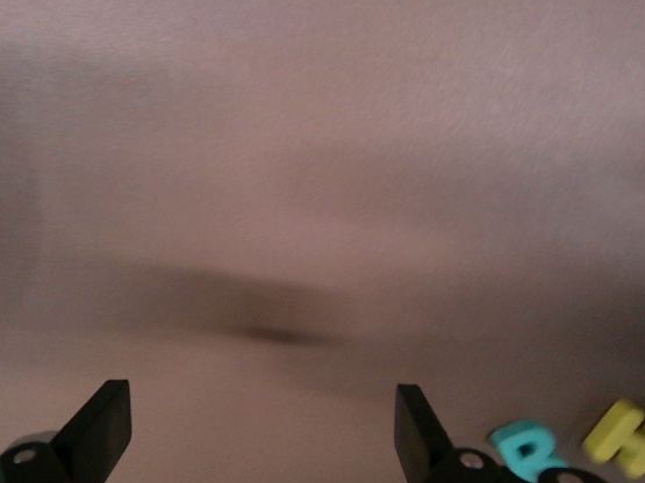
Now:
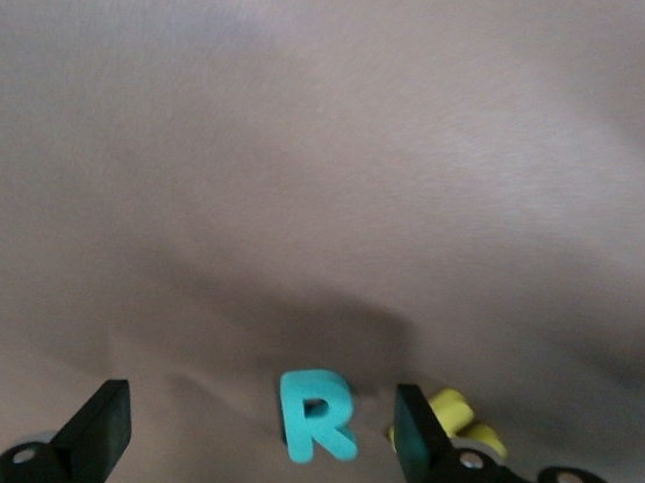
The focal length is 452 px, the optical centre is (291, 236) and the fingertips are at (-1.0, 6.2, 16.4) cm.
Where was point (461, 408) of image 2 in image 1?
[635, 414]
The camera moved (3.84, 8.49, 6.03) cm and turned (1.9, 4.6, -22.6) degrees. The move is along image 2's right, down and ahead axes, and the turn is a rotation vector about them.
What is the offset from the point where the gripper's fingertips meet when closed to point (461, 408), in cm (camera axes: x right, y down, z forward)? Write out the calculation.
Same point in image 1: (635, 414)
Lens distortion: small
Corrected for the turn = (635, 414) rotated by (-1.9, -4.6, 22.6) degrees = (495, 531)
Disparity in y = 531 − 408 = 123 px
Pixels from centre = 531 − 236 = 295 px
Depth = (focal length × move down − pixels from centre × move ahead) ÷ disparity = (452 × 8.49 − 295 × 6.03) ÷ 123 = (3837.48 − 1778.85) ÷ 123 = 2058.63 ÷ 123 = 16.7 cm
Right of the camera = (x − centre x) × depth ÷ focal length = (461 − 291) × 16.7 ÷ 452 = 6.3 cm
Down from the camera = (y − centre y) × depth ÷ focal length = (408 − 236) × 16.7 ÷ 452 = 6.4 cm
From the fingertips = (right, down, depth) − fingertips = (6.3, 6.4, 16.7) − (-1.0, 6.2, 16.4) = (7.3, 0.2, 0.3) cm
If I closed now, would that point be between the fingertips? no
